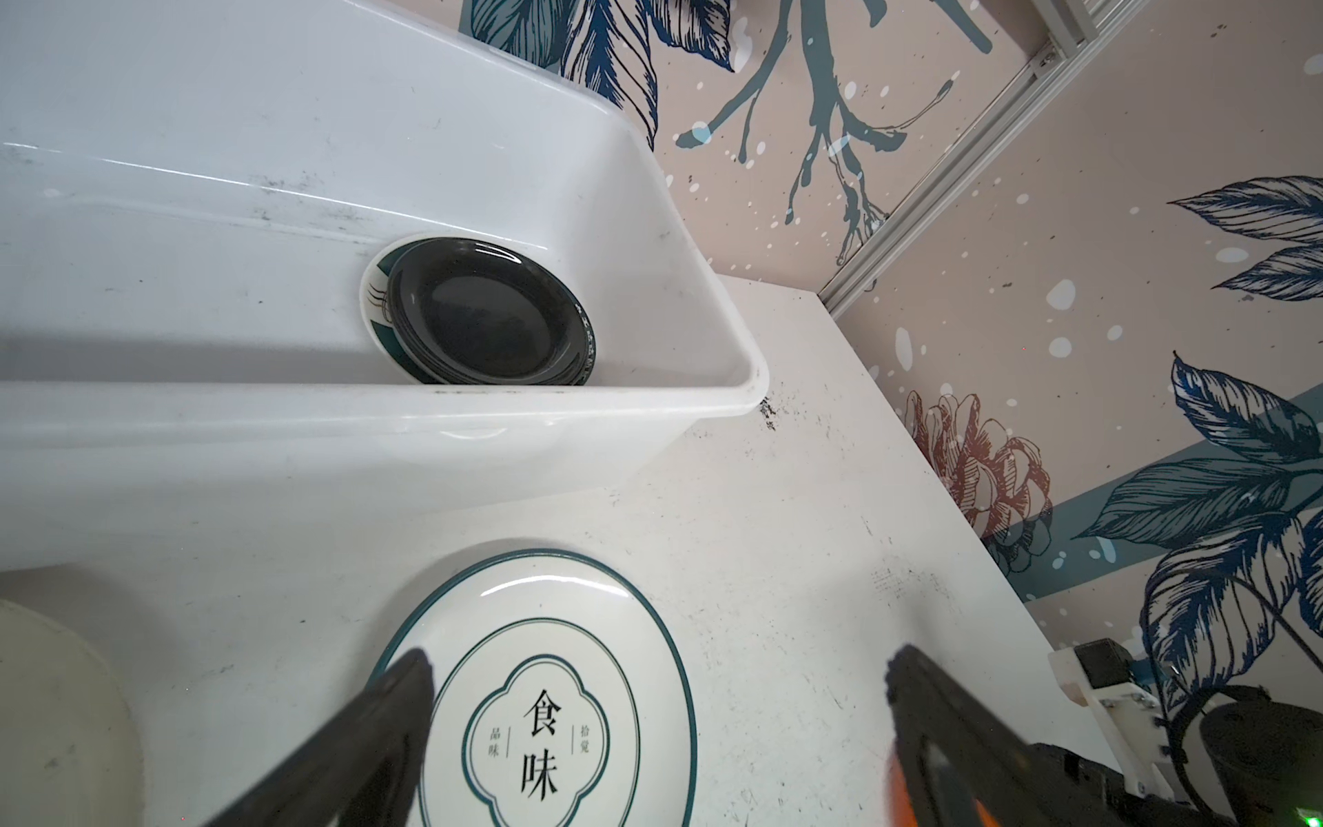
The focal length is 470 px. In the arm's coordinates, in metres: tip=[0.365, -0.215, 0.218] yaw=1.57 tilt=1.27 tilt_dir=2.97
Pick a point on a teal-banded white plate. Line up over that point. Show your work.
Teal-banded white plate: at (562, 739)
Where the gripper would land: (451, 791)
Offset right in the picture ≈ 0.052 m
Offset up in the picture ≈ 0.024 m
Picture right, in the arm's axes = (cos(yaw), sin(yaw)) = (cos(1.57), sin(1.57)) = (0.001, 1.000)
Picture up, in the arm's axes = (-sin(yaw), cos(yaw)) = (-1.000, 0.001)
Move = offset right × picture right + offset up × picture up = 0.052 × (0.001, 1.000) + 0.024 × (-1.000, 0.001) = (-0.024, 0.052) m
Goal = tip + move = (0.365, -0.215) + (-0.024, 0.052) = (0.341, -0.163) m
Length of the move = √((-0.024)² + 0.052²) = 0.057 m
Lined up before moving (within 0.02 m)? 0.057 ≥ 0.02, so no
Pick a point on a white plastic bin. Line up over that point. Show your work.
White plastic bin: at (231, 145)
Where the gripper would land: (451, 791)
Offset right in the picture ≈ -0.251 m
Offset up in the picture ≈ 0.321 m
Picture right, in the arm's axes = (cos(yaw), sin(yaw)) = (cos(1.57), sin(1.57)) = (0.001, 1.000)
Picture up, in the arm's axes = (-sin(yaw), cos(yaw)) = (-1.000, 0.001)
Move = offset right × picture right + offset up × picture up = -0.251 × (0.001, 1.000) + 0.321 × (-1.000, 0.001) = (-0.321, -0.251) m
Goal = tip + move = (0.365, -0.215) + (-0.321, -0.251) = (0.044, -0.466) m
Length of the move = √((-0.321)² + (-0.251)²) = 0.407 m
Lined up before moving (within 0.02 m)? 0.407 ≥ 0.02, so no
